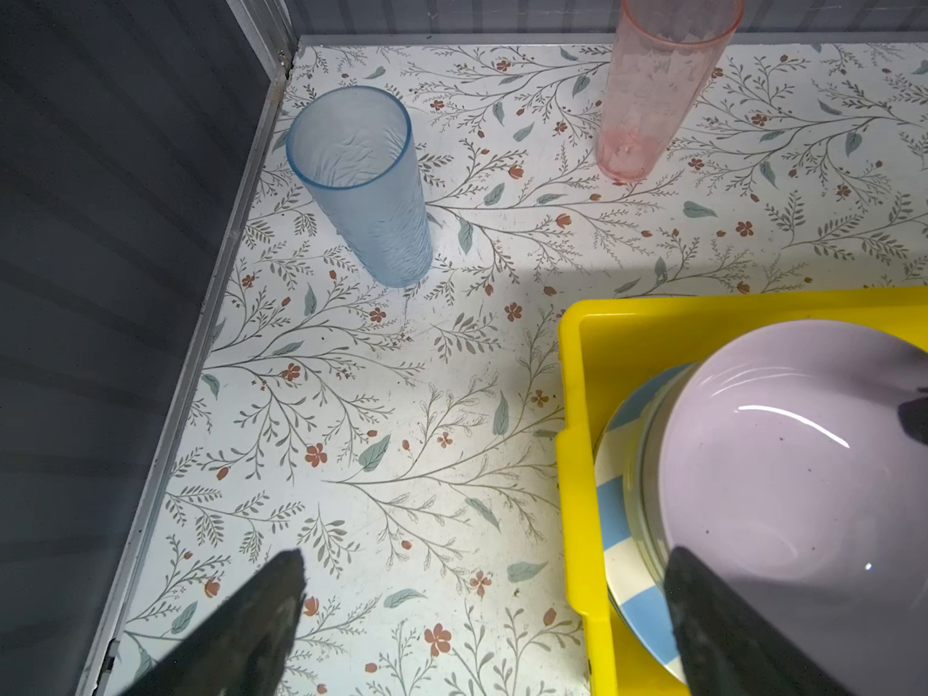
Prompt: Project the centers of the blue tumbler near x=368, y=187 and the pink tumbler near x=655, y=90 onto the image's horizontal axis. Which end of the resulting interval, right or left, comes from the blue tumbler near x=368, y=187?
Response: Left

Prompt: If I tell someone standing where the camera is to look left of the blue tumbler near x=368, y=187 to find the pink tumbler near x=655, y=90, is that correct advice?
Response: No

